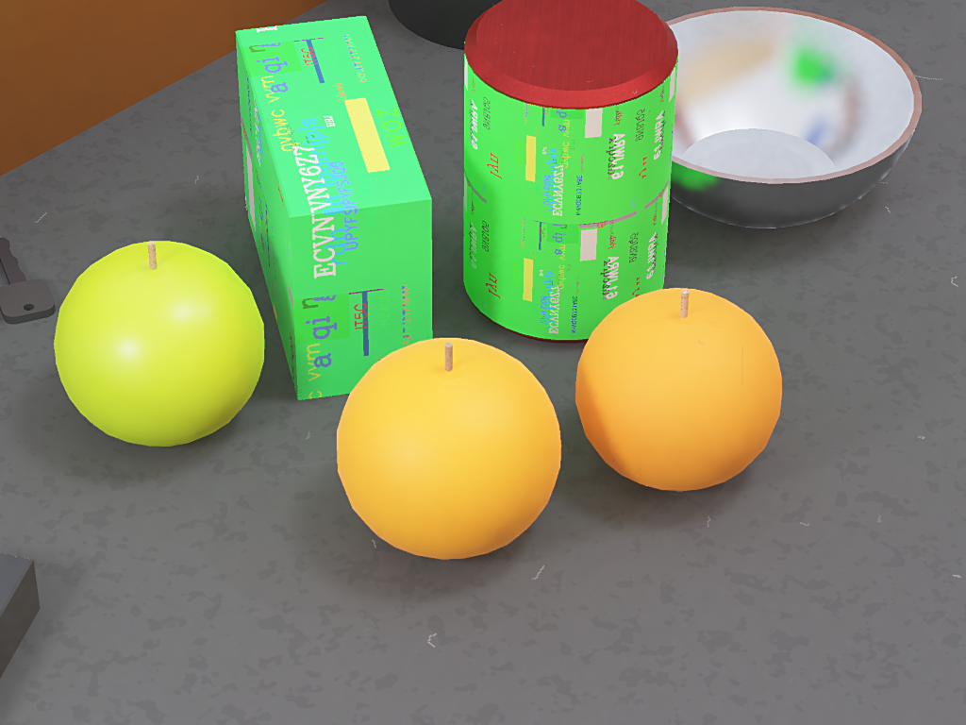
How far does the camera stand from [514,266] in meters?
0.97

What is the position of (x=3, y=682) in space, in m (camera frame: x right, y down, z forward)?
(-0.151, 0.101, 0.864)

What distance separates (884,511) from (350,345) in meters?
0.19

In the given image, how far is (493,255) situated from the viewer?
0.98m

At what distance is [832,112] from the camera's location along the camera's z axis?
1081 mm

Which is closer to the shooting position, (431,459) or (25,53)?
(431,459)

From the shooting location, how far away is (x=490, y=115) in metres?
0.94

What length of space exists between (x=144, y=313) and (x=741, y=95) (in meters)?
0.30

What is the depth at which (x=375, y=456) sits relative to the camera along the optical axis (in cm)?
87.1

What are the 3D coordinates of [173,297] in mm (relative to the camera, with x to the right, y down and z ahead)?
(-103, -21, 911)

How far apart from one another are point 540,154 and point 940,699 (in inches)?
9.00

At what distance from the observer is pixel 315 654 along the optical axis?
2.867 ft

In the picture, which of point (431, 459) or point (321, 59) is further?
point (321, 59)

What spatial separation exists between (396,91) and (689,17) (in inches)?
4.89

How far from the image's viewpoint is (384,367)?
88.6cm

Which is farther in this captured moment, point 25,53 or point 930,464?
point 25,53

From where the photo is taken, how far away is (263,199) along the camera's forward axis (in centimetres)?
98.7
